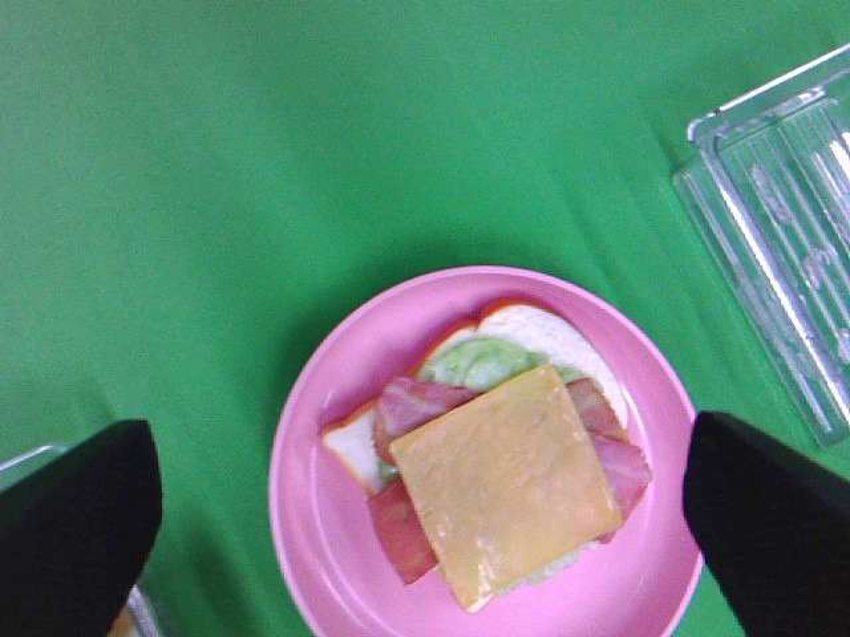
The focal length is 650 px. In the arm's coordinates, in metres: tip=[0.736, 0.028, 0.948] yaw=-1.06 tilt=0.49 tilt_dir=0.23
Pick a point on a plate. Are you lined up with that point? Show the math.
Plate: at (630, 587)
Where the gripper would land: (352, 396)
Gap right in the image ≈ 0.138 m
Gap up in the image ≈ -0.091 m
Image right, in the arm's axes = (cos(yaw), sin(yaw)) = (cos(-1.06), sin(-1.06)) = (0.489, -0.872)
Image up, in the arm's axes = (-sin(yaw), cos(yaw)) = (0.872, 0.489)
Move = gap right × image right + gap up × image up = 0.138 × (0.489, -0.872) + (-0.091) × (0.872, 0.489) = (-0.012, -0.165) m
New position = tip + move = (0.736, 0.028) + (-0.012, -0.165) = (0.724, -0.137) m
Distance to move = √((-0.012)² + (-0.165)²) = 0.165 m
Lined up (within 0.02 m)? 0.165 ≥ 0.02, so no
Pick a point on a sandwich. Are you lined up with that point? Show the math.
Sandwich: at (494, 461)
Where the gripper would land: (352, 396)
Gap right in the image ≈ 0.064 m
Gap up in the image ≈ -0.027 m
Image right, in the arm's axes = (cos(yaw), sin(yaw)) = (cos(-1.06), sin(-1.06)) = (0.489, -0.872)
Image up, in the arm's axes = (-sin(yaw), cos(yaw)) = (0.872, 0.489)
Move = gap right × image right + gap up × image up = 0.064 × (0.489, -0.872) + (-0.027) × (0.872, 0.489) = (0.008, -0.069) m
New position = tip + move = (0.736, 0.028) + (0.008, -0.069) = (0.744, -0.041) m
Distance to move = √(0.008² + (-0.069)²) = 0.069 m
Lined up (within 0.02 m)? 0.069 ≥ 0.02, so no
